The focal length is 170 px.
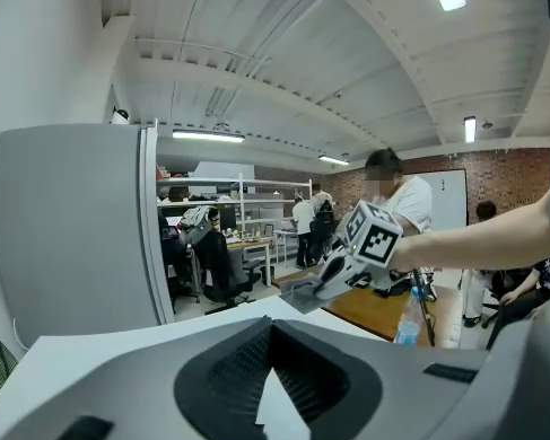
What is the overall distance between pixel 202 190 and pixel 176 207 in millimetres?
1175

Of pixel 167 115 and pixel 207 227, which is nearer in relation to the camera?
pixel 207 227

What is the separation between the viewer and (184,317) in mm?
1986

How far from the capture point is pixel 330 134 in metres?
4.241

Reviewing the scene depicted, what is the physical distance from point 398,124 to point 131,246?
5.059m

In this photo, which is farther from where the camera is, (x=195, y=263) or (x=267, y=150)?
(x=267, y=150)

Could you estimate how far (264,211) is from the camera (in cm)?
527.7

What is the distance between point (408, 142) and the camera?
421.5cm

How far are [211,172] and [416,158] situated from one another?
19.787 feet

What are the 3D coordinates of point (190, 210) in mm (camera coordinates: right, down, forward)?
(-835, -102, 1582)

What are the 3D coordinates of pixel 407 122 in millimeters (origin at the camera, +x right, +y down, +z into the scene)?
(3061, -2328, 3118)

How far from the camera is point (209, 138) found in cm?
293.3

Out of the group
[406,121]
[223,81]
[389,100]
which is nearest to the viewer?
[223,81]

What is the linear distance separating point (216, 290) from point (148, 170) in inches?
60.01

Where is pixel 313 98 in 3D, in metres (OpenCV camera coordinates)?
(0.692, -2.218, 2.730)

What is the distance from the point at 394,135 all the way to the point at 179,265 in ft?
19.056

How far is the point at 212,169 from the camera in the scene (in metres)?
4.659

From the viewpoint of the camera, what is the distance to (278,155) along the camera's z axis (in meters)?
5.151

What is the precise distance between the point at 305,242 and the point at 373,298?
3255mm

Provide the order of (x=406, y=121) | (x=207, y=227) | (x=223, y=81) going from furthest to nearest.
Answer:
1. (x=406, y=121)
2. (x=223, y=81)
3. (x=207, y=227)

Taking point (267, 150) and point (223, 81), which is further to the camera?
point (267, 150)

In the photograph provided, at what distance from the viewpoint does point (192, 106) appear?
268.0 centimetres

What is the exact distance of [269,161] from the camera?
5035 millimetres
